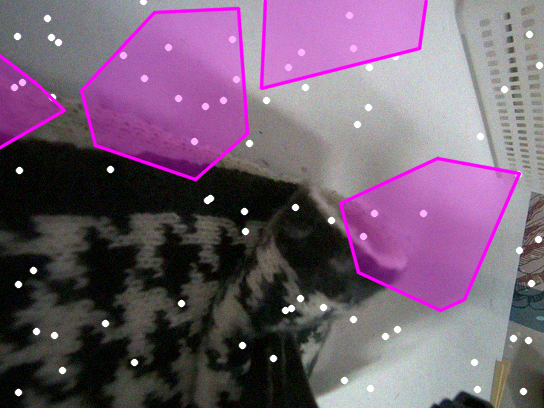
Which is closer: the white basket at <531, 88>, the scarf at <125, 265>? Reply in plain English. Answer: Of the white basket at <531, 88> and the scarf at <125, 265>, nearest the camera position is the scarf.
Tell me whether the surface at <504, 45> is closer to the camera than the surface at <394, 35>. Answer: no
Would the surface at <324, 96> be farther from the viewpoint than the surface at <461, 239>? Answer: no
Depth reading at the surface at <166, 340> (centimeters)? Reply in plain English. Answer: The depth of the surface at <166, 340> is 8.4 cm.
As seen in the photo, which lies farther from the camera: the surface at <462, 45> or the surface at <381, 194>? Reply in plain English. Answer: Of the surface at <462, 45> and the surface at <381, 194>, the more distant from the viewpoint is the surface at <462, 45>.
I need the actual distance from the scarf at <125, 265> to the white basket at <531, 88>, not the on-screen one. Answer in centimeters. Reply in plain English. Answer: The actual distance between the scarf at <125, 265> and the white basket at <531, 88> is close to 35.4 cm.
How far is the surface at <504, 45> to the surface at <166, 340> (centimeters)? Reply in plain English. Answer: Going straight from the surface at <504, 45> to the surface at <166, 340> covers 33.3 cm.
